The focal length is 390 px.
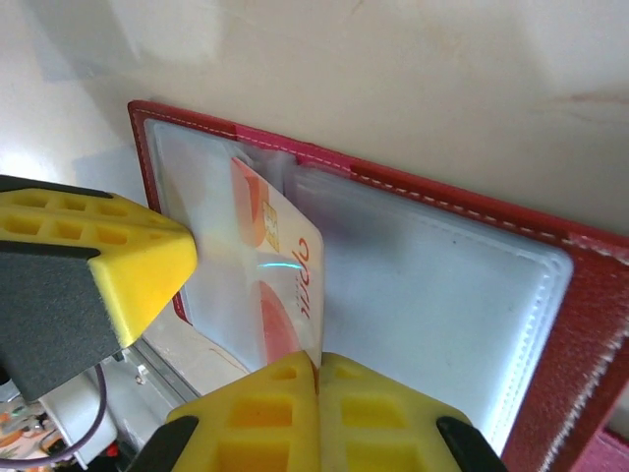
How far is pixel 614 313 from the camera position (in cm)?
6.1

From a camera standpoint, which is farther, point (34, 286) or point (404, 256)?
point (34, 286)

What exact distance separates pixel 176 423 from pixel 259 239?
2.20 inches

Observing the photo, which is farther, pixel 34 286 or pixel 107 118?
pixel 107 118

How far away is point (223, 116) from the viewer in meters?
0.114

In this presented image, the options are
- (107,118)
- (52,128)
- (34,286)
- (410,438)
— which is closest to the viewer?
(410,438)

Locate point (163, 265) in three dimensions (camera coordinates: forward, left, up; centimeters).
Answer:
(13.0, 5.0, -1.0)

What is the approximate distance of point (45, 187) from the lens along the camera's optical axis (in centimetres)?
13.9

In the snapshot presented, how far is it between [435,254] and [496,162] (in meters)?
0.021

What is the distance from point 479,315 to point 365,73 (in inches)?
2.10

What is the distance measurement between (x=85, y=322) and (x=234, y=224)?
0.054m

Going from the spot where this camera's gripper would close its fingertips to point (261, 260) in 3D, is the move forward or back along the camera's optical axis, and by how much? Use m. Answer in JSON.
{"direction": "forward", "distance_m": 0.018}

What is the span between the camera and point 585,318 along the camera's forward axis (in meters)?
0.064

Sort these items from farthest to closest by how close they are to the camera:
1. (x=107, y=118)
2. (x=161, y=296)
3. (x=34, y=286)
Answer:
(x=107, y=118) → (x=161, y=296) → (x=34, y=286)

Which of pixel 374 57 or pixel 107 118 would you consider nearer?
pixel 374 57

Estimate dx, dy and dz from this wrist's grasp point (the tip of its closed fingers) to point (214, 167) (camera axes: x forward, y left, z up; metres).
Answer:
(0.021, 0.031, 0.054)

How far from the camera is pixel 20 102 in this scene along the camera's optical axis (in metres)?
0.256

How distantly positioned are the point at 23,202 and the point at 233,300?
78 mm

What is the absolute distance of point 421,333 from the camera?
0.088 metres

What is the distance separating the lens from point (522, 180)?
0.065 meters

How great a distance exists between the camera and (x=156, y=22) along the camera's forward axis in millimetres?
117

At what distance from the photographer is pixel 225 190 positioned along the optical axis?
0.115m

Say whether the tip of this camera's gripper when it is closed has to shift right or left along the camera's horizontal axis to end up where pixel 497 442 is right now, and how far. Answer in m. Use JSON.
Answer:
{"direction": "right", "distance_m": 0.040}

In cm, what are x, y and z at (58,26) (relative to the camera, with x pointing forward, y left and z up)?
(16.5, 11.0, 9.1)

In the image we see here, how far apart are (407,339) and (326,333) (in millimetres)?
27

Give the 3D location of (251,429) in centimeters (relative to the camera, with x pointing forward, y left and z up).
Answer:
(6.0, 1.0, -3.0)

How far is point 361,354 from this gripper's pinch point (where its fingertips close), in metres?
0.016
